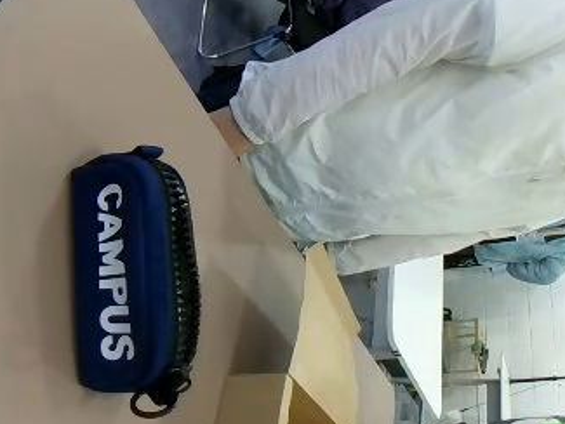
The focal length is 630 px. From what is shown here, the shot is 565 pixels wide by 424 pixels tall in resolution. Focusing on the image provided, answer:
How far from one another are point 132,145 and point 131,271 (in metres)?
0.178

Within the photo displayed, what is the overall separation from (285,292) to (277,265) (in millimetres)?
46

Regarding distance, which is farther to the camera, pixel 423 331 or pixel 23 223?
pixel 423 331

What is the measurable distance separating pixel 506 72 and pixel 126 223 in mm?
597

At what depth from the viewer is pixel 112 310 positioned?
1.681ft

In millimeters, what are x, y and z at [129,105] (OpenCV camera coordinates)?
(-159, -112, 639)

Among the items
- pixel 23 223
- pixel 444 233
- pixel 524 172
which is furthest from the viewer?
pixel 444 233

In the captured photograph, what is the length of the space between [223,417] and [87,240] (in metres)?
0.297

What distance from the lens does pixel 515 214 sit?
38.30 inches

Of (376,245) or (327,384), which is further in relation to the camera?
(376,245)

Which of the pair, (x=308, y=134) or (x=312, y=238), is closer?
(x=308, y=134)

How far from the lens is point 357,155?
949 mm

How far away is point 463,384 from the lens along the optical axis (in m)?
3.823

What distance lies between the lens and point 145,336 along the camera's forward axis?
49.9 cm

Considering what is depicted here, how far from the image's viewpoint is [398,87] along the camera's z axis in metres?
0.913

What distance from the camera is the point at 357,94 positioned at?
0.886 metres

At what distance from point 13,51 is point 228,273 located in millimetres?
396

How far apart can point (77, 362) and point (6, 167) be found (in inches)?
6.96

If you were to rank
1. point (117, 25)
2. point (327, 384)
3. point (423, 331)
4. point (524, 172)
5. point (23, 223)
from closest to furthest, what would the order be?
point (23, 223)
point (117, 25)
point (327, 384)
point (524, 172)
point (423, 331)

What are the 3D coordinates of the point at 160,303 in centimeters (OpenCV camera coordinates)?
(-9.9, 7.2, 50.2)

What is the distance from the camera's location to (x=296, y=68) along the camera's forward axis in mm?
898

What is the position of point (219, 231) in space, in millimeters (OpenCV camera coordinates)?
(-78, 24, 781)

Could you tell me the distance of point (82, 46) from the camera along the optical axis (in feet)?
1.898
